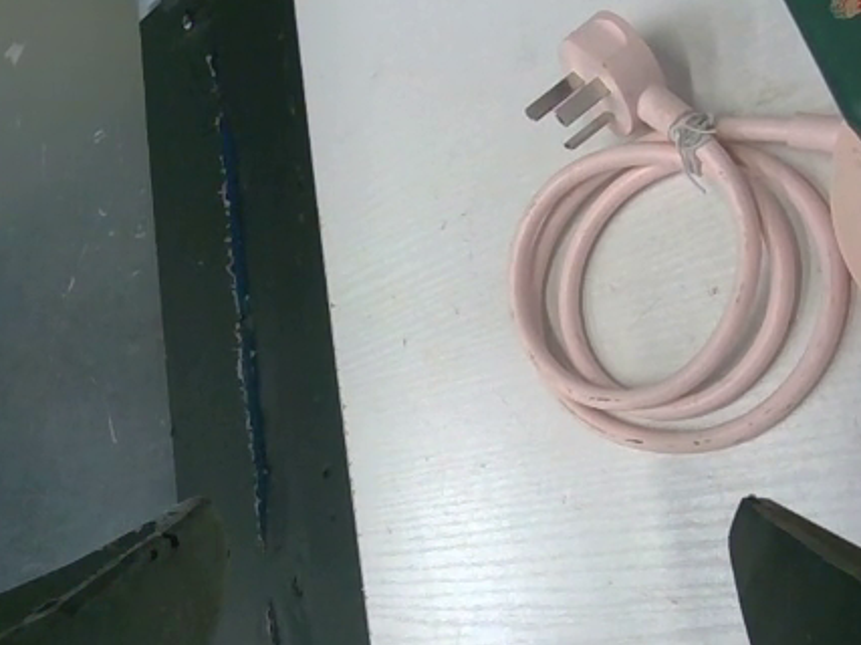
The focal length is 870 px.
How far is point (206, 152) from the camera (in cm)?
44.3
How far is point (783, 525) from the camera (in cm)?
12.8
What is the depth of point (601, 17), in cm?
26.7
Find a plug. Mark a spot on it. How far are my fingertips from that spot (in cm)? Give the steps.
Where the fingertips would meet: at (479, 519), depth: about 14.9 cm
Plug: at (613, 75), depth: about 26.3 cm
Forward = object depth - fingertip depth = 26.3 - 14.9 = 11.4 cm
Right of the fingertips: about 4.0 cm
Down from the fingertips: about -12.1 cm
Straight-line distance = sqrt(forward^2 + right^2 + down^2) = sqrt(11.4^2 + 4.0^2 + (-12.1)^2) = 17.1 cm
